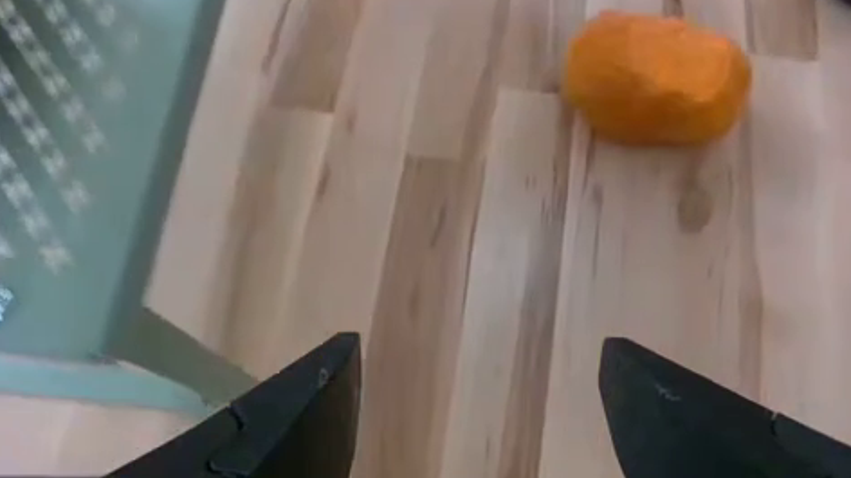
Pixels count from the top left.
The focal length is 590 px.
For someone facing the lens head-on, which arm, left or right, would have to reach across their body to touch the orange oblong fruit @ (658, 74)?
right
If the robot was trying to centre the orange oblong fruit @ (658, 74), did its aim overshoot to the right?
no
